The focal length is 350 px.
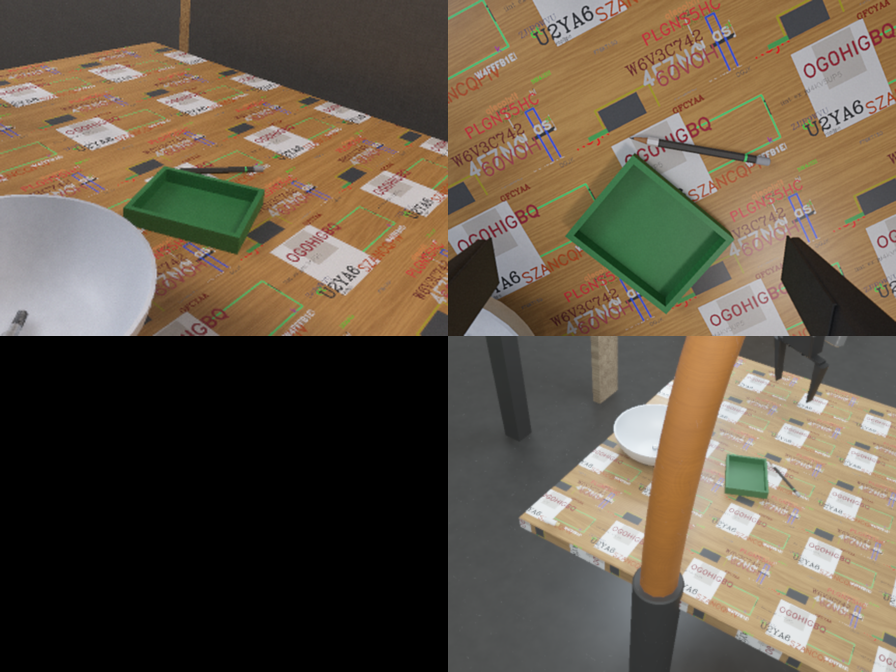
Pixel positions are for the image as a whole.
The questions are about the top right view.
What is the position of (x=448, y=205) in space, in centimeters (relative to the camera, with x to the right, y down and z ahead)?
(-19.9, 3.3, 31.2)

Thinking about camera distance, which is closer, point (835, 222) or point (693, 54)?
point (693, 54)

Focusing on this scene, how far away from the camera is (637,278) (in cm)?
31.9

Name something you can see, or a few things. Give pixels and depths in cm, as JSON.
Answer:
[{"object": "pencil", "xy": [703, 151], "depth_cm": 30.1}, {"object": "tray", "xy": [650, 235], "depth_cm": 31.6}]

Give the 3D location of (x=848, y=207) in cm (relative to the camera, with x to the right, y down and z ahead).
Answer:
(16.0, 3.5, 31.8)

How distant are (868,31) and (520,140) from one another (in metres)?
0.309

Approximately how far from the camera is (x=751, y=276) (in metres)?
0.327

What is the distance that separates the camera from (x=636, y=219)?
314 mm

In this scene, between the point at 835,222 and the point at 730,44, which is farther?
the point at 835,222

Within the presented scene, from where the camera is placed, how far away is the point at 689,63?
0.970 feet

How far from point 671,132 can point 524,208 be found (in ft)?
0.485

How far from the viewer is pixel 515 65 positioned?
294 millimetres

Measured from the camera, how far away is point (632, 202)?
31.1cm

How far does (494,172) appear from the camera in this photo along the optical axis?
0.308 meters

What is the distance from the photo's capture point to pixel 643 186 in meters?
0.309

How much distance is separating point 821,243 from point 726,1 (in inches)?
9.02

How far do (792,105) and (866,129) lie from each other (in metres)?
0.069
